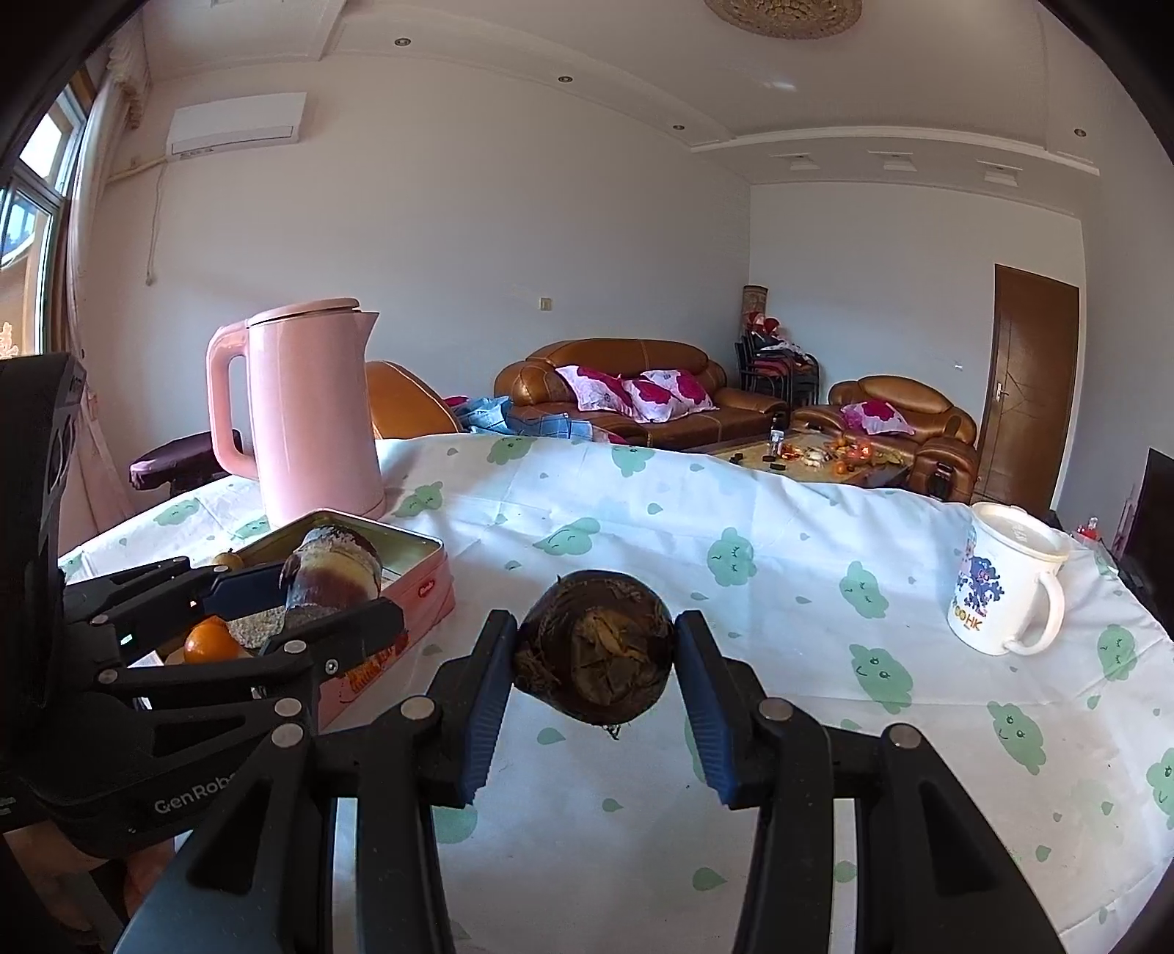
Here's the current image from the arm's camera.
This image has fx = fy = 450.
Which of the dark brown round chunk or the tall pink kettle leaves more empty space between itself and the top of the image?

the dark brown round chunk

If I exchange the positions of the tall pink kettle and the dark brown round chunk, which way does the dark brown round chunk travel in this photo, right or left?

left

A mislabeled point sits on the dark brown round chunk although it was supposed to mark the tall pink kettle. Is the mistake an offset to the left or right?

right

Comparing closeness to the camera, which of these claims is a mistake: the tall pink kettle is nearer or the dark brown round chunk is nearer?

the tall pink kettle is nearer

